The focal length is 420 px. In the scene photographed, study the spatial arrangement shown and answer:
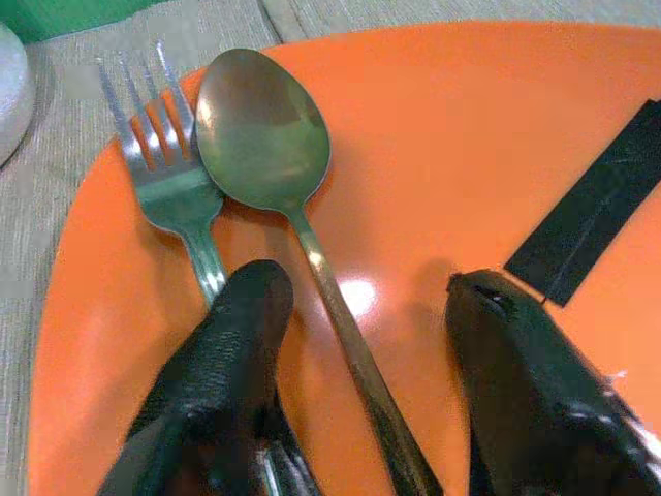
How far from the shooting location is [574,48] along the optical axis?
140 millimetres

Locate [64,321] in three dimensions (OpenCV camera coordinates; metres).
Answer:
(-0.068, 0.019, 0.105)

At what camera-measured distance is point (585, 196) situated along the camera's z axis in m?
0.121

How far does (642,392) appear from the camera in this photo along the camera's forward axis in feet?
0.312

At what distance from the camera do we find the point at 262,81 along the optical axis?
126 millimetres

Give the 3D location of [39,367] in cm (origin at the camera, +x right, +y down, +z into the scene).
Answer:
(-7.0, 2.9, 9.9)

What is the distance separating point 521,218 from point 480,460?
0.217 ft

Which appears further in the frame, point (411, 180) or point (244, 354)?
point (411, 180)

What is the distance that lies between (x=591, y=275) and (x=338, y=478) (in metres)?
0.082

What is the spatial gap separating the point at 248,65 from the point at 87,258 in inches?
2.87

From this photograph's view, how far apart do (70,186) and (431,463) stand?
0.496 ft

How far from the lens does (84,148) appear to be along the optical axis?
165 mm

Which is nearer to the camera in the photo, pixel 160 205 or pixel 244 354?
pixel 244 354

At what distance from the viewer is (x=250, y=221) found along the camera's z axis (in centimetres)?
12.3

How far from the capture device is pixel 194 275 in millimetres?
115

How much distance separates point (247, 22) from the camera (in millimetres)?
194

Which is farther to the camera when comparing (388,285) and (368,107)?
(368,107)

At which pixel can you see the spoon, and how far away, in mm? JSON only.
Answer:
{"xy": [271, 155], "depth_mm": 120}

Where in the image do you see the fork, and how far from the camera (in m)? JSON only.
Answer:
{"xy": [169, 186], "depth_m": 0.120}
